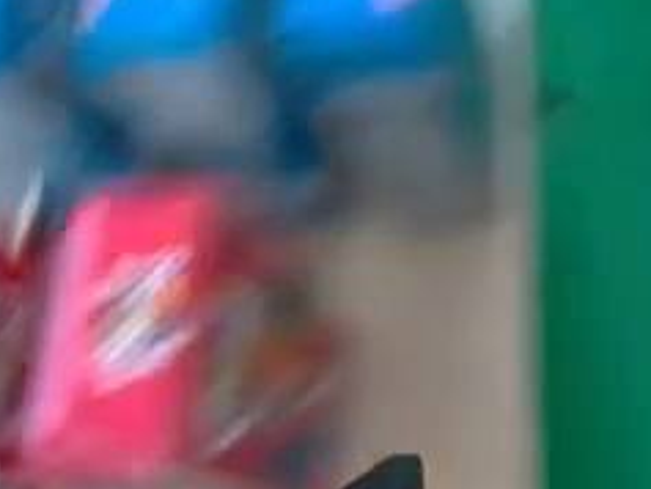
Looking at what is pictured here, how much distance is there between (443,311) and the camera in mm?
328

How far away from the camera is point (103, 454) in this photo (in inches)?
8.41

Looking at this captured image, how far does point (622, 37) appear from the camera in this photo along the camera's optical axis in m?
0.508

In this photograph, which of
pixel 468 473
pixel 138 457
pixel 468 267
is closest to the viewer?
pixel 138 457

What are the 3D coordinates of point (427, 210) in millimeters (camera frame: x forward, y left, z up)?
(345, -40, 13)

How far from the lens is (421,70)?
0.849 ft

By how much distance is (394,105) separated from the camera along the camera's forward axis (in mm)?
280

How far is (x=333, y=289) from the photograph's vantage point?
347 mm

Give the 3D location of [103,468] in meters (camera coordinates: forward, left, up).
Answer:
(0.214, 0.050, -0.052)

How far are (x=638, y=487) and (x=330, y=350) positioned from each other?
0.684 ft

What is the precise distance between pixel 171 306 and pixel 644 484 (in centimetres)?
29.0

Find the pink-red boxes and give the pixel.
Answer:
[39,331]

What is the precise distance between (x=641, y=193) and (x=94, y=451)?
1.141 ft

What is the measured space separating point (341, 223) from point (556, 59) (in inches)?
9.05

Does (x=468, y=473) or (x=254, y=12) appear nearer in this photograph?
(x=254, y=12)

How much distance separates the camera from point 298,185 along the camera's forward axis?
341mm

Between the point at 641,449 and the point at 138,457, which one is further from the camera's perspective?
the point at 641,449

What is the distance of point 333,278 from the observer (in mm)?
349
